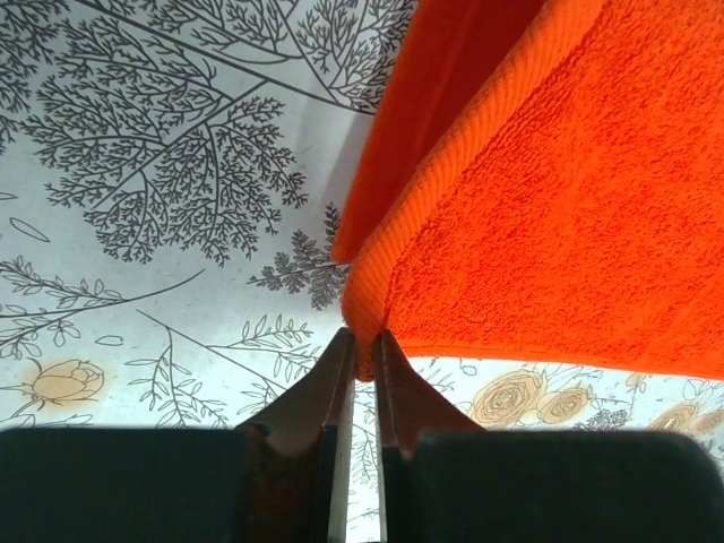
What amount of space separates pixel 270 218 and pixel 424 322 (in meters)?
0.064

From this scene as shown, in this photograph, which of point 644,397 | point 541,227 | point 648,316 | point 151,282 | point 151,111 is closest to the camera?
point 151,111

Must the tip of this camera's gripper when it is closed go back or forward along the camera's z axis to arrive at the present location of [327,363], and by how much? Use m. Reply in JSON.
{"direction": "back", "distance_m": 0.037}

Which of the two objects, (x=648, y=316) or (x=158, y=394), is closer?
(x=158, y=394)

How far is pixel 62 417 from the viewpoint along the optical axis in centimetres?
15.3

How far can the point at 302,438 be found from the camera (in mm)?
71

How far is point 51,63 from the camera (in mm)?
101

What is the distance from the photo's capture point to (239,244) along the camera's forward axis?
0.137 m

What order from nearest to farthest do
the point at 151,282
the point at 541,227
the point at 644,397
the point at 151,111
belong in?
the point at 151,111 → the point at 151,282 → the point at 541,227 → the point at 644,397

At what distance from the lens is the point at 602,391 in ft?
0.803

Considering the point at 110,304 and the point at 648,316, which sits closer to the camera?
the point at 110,304

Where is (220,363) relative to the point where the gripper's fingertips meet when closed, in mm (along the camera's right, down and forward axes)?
(-47, 9, 10)

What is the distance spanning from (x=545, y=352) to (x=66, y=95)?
0.606 ft

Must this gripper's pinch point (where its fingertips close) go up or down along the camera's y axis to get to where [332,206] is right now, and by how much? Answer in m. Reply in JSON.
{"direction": "up", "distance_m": 0.039}

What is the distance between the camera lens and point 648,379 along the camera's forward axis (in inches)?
9.91

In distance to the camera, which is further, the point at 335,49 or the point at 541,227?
the point at 541,227

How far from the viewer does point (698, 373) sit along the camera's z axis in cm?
25.4

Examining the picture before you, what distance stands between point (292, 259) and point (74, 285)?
58mm

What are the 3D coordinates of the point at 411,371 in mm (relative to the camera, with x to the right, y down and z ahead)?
(11, 22, 106)

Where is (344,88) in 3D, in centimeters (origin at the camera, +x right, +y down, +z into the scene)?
(-0.4, -4.5, 12.0)

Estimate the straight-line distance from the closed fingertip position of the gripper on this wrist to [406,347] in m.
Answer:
0.026

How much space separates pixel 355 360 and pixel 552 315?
9.8cm

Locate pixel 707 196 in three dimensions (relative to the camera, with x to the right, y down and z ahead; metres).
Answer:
(0.126, -0.027, 0.173)

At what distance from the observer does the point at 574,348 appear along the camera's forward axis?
206 millimetres

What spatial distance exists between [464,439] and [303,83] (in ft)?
0.338

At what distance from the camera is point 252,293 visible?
14.8 cm

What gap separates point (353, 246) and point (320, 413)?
0.231ft
